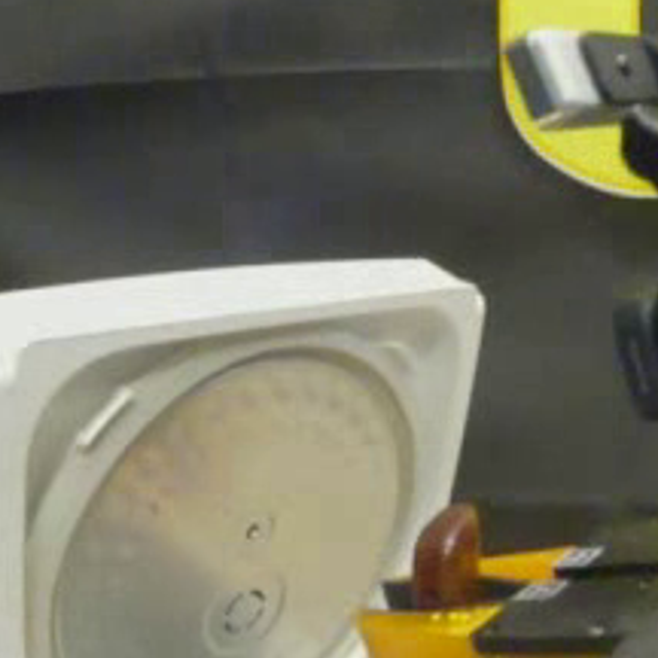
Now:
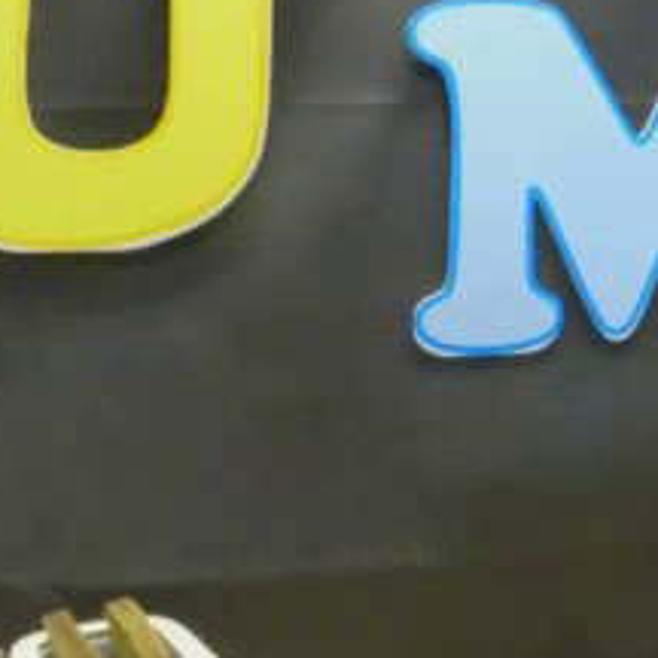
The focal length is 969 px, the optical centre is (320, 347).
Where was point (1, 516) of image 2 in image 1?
[597, 446]
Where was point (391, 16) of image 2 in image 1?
out of view
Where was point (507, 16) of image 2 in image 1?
out of view
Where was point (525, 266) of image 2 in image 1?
out of view
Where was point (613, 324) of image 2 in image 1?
out of view
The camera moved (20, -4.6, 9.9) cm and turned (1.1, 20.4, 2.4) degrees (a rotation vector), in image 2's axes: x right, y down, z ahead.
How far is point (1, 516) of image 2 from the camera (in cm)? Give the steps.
Same point in image 1: (597, 446)
Lens distortion: too large to triangulate
Estimated depth ≈ 72.9 cm
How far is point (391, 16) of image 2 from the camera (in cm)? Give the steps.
Same point in image 1: out of view, so can't triangulate
Estimated depth ≈ 72.5 cm
